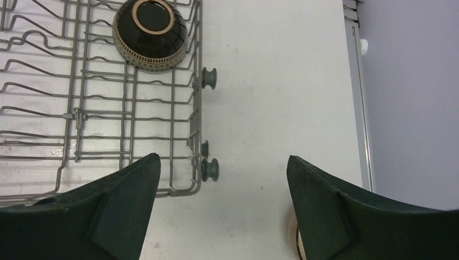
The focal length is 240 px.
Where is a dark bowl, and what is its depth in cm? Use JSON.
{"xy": [150, 34], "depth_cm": 31.1}
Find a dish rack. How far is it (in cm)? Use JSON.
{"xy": [94, 112], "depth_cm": 33.2}
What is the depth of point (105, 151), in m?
0.331
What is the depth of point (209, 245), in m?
0.357
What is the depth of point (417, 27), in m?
0.448
